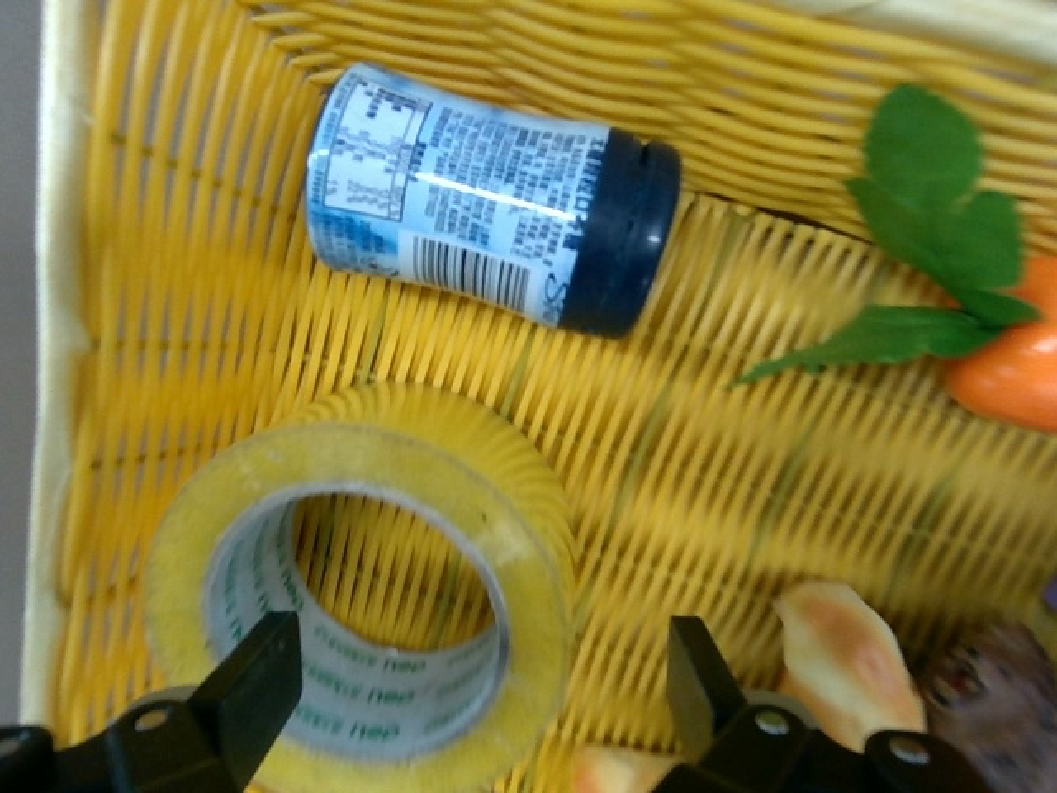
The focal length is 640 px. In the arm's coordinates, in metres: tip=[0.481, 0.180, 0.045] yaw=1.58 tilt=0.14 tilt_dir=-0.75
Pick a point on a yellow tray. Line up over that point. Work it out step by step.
Yellow tray: pixel (744, 314)
Spot straight below the gripper: (490, 631)
Gap right in the image ≈ 0.070 m
Gap up in the image ≈ 0.076 m
Image right, in the arm's axes = (cos(yaw), sin(yaw)) = (cos(1.58), sin(1.58)) = (-0.009, 1.000)
Image up, in the arm's axes = (-sin(yaw), cos(yaw)) = (-1.000, -0.009)
Move = gap right · image right + gap up · image up = 0.070 · (-0.009, 1.000) + 0.076 · (-1.000, -0.009) = (-0.077, 0.069) m
New position = tip + move = (0.481, 0.180) + (-0.077, 0.069) = (0.404, 0.249) m
Distance to move = √((-0.077)² + 0.069²) = 0.103 m
Lined up before moving (within 0.02 m)? 0.103 ≥ 0.02, so no
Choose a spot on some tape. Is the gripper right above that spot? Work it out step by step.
Tape: pixel (539, 552)
Spot straight below the gripper: (490, 631)
Gap right in the image ≈ 0.013 m
Gap up in the image ≈ 0.024 m
Image right, in the arm's axes = (cos(yaw), sin(yaw)) = (cos(1.58), sin(1.58)) = (-0.009, 1.000)
Image up, in the arm's axes = (-sin(yaw), cos(yaw)) = (-1.000, -0.009)
Move = gap right · image right + gap up · image up = 0.013 · (-0.009, 1.000) + 0.024 · (-1.000, -0.009) = (-0.024, 0.013) m
New position = tip + move = (0.481, 0.180) + (-0.024, 0.013) = (0.457, 0.193) m
Distance to move = √((-0.024)² + 0.013²) = 0.027 m
Lined up (within 0.02 m)? 0.027 ≥ 0.02, so no
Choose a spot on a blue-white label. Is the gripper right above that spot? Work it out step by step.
Blue-white label: pixel (494, 200)
Spot straight below the gripper: (490, 631)
Gap right in the image ≈ 0.005 m
Gap up in the image ≈ 0.105 m
Image right, in the arm's axes = (cos(yaw), sin(yaw)) = (cos(1.58), sin(1.58)) = (-0.009, 1.000)
Image up, in the arm's axes = (-sin(yaw), cos(yaw)) = (-1.000, -0.009)
Move = gap right · image right + gap up · image up = 0.005 · (-0.009, 1.000) + 0.105 · (-1.000, -0.009) = (-0.105, 0.004) m
New position = tip + move = (0.481, 0.180) + (-0.105, 0.004) = (0.376, 0.184) m
Distance to move = √((-0.105)² + 0.004²) = 0.105 m
Lined up (within 0.02 m)? 0.105 ≥ 0.02, so no
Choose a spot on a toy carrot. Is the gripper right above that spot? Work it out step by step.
Toy carrot: pixel (1008, 364)
Spot straight below the gripper: (490, 631)
Gap right in the image ≈ 0.124 m
Gap up in the image ≈ 0.068 m
Image right, in the arm's axes = (cos(yaw), sin(yaw)) = (cos(1.58), sin(1.58)) = (-0.009, 1.000)
Image up, in the arm's axes = (-sin(yaw), cos(yaw)) = (-1.000, -0.009)
Move = gap right · image right + gap up · image up = 0.124 · (-0.009, 1.000) + 0.068 · (-1.000, -0.009) = (-0.069, 0.123) m
New position = tip + move = (0.481, 0.180) + (-0.069, 0.123) = (0.412, 0.303) m
Distance to move = √((-0.069)² + 0.123²) = 0.141 m
Lined up (within 0.02 m)? 0.141 ≥ 0.02, so no
